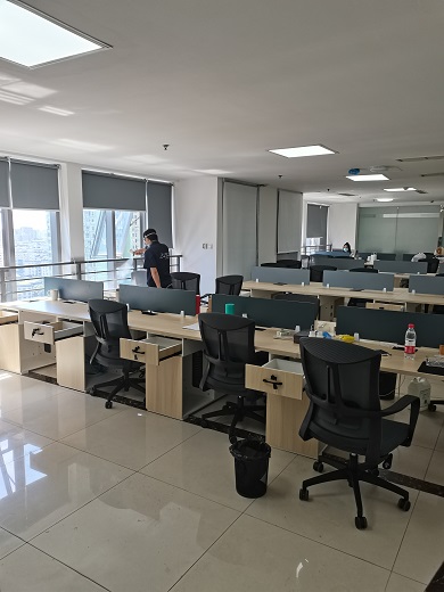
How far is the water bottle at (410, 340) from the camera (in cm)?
291.9
